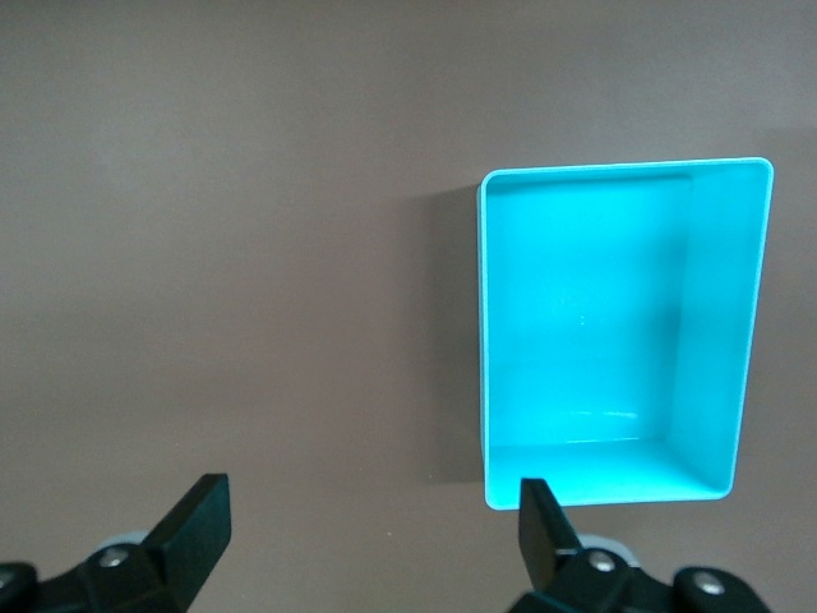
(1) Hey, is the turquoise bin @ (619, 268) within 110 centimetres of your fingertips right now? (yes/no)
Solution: yes
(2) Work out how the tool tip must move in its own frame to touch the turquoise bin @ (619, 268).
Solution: 23.5 centimetres right, 6.0 centimetres up and 36.7 centimetres forward
